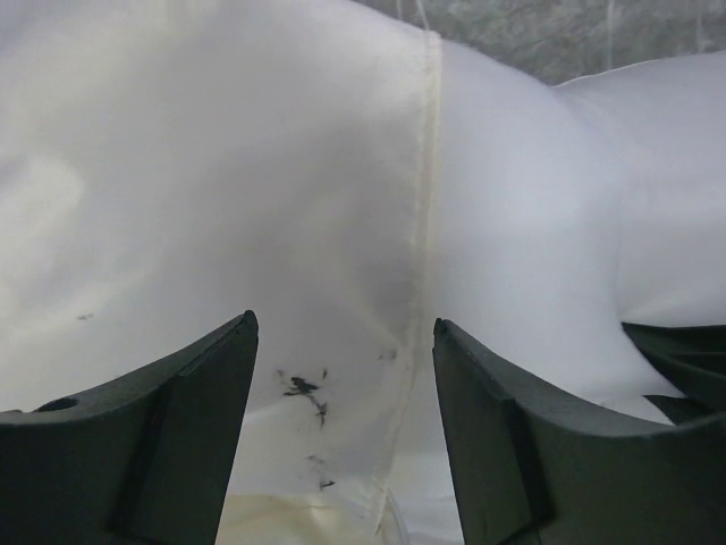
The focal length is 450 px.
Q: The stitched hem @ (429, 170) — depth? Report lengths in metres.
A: That's 0.171 m.
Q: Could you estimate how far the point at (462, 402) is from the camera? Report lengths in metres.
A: The depth is 0.110 m.
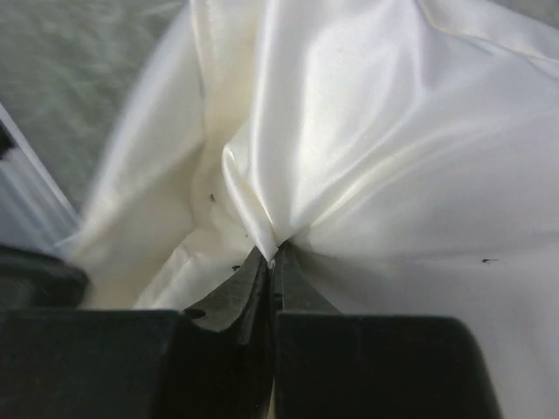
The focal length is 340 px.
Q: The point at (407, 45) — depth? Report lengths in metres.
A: That's 0.156 m.
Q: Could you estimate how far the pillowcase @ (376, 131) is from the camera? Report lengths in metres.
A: The depth is 0.158 m.
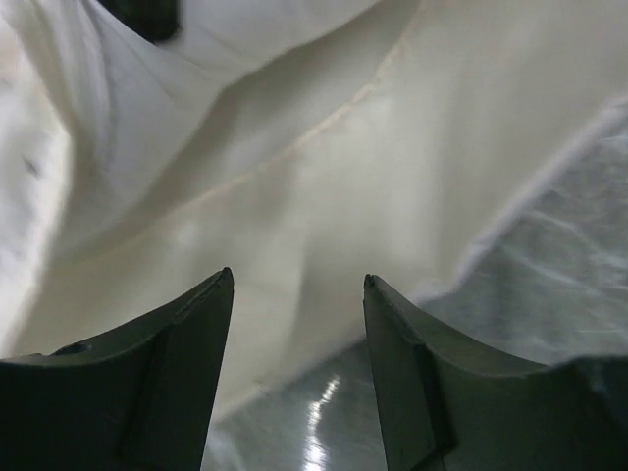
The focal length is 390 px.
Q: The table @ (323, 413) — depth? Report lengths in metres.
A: That's 0.208 m.
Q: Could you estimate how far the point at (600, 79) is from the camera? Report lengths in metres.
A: The depth is 0.224 m.
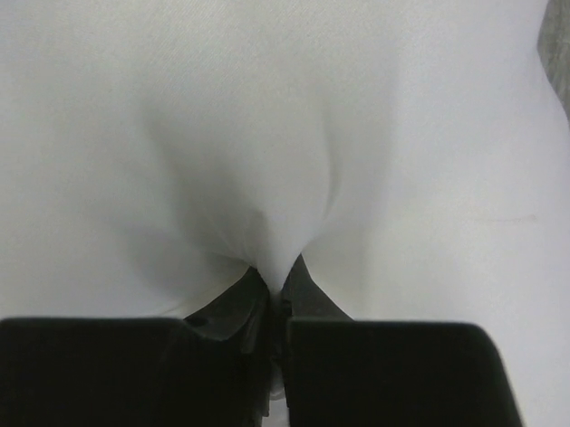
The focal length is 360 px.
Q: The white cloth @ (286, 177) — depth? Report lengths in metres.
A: That's 0.138 m.
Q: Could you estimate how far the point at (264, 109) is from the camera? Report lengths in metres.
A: The depth is 0.130 m.
